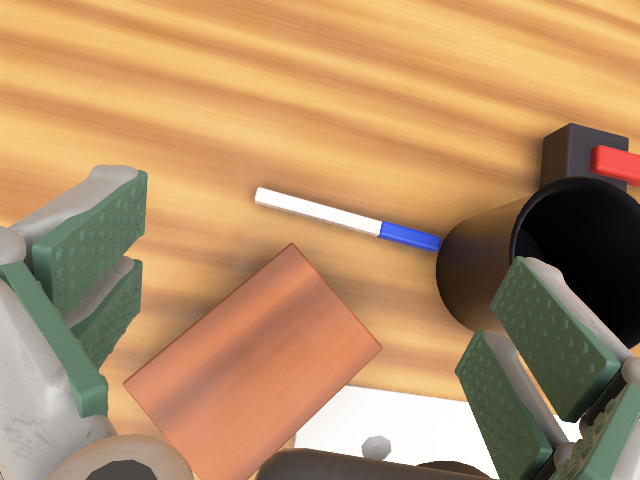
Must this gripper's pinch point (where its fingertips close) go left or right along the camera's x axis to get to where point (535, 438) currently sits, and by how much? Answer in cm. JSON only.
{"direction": "right", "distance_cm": 5.5}

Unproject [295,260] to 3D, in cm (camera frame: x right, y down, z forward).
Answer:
(-1.6, 1.3, 26.5)

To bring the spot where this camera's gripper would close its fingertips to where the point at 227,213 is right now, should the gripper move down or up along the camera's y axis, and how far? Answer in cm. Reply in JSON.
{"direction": "up", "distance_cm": 3.4}

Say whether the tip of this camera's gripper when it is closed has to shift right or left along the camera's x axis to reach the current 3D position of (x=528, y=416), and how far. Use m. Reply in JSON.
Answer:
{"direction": "right", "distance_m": 0.056}

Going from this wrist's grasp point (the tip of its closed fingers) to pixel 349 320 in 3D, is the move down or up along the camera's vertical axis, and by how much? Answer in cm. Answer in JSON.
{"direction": "down", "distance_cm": 3.7}

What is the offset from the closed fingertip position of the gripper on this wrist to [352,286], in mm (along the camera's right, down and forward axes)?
(25, 22, 184)

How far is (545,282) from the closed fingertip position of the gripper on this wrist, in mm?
66

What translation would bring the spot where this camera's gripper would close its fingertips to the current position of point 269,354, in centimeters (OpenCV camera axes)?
(-3.1, 5.6, 11.8)

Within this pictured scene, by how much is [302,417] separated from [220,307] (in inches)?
3.25

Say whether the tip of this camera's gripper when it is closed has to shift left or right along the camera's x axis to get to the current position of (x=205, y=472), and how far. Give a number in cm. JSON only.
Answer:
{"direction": "left", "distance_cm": 6.6}

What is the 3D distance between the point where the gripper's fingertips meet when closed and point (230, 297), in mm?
134

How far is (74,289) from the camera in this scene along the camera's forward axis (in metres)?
0.09

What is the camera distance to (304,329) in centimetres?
25.9

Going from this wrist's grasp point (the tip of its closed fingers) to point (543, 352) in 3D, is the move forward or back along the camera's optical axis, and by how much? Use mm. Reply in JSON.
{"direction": "back", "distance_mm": 26}

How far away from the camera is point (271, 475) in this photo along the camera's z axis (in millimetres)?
26

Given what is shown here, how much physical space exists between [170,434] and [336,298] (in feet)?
0.41

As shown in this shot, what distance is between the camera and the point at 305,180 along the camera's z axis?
1.066ft

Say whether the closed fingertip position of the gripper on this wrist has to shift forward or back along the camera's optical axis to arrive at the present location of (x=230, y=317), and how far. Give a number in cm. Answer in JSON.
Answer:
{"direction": "forward", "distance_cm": 11.8}

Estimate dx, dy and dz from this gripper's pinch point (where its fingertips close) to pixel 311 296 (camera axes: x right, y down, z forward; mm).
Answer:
(-6, 22, 128)

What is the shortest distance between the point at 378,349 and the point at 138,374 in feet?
0.47
